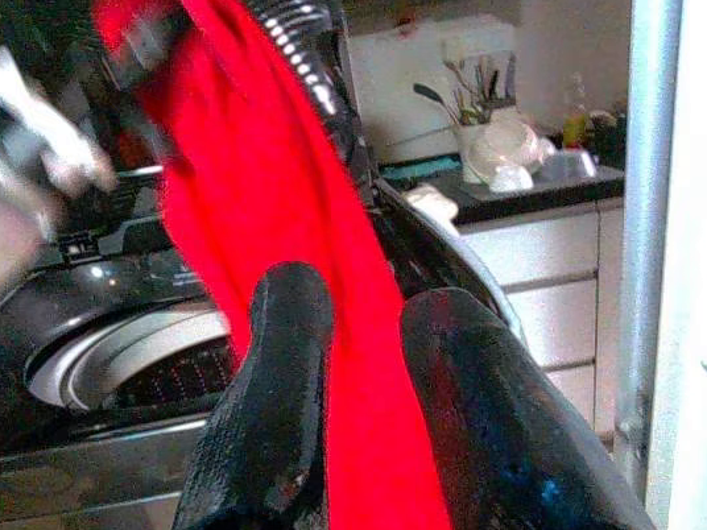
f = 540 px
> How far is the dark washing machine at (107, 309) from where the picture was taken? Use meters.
0.80 meters
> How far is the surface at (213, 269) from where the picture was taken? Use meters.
0.31 meters
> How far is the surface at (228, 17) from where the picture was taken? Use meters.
0.28 meters
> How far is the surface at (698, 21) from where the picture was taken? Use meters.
0.26 meters
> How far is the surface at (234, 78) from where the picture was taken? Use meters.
0.29 meters
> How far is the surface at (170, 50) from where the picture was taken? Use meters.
0.30 meters
